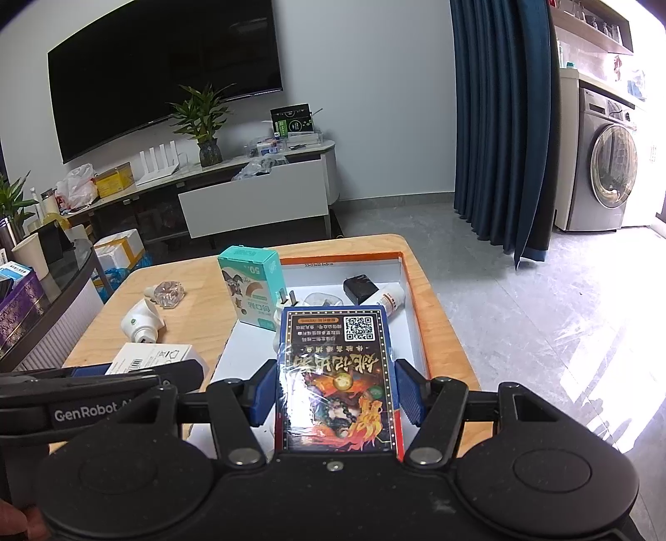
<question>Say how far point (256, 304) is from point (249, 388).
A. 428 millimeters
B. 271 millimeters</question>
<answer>B</answer>
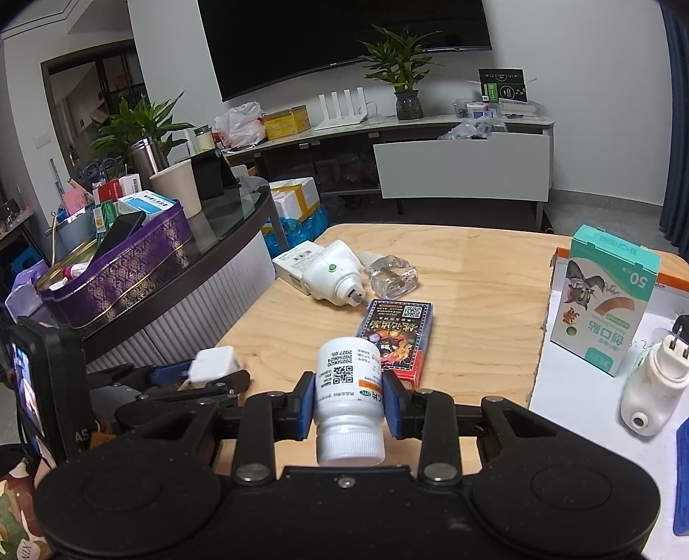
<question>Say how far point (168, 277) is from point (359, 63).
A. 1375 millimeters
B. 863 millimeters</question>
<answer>A</answer>
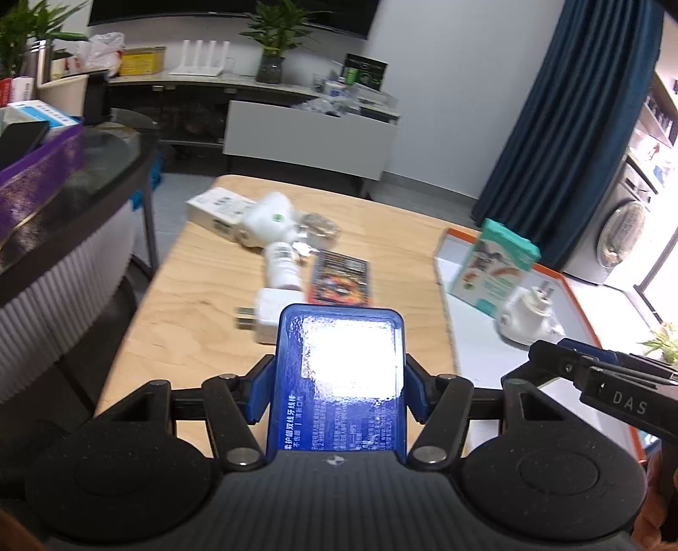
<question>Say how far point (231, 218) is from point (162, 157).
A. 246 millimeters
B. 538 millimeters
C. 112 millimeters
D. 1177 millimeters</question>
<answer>D</answer>
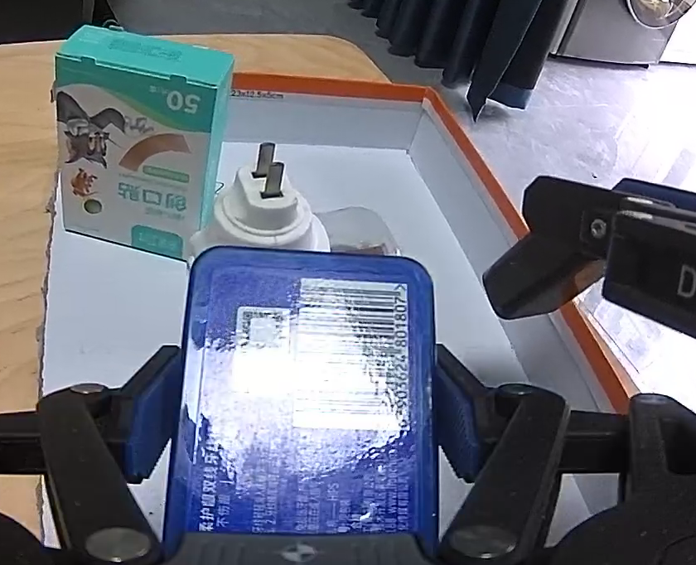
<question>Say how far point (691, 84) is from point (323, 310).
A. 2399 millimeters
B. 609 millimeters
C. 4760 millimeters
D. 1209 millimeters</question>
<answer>A</answer>
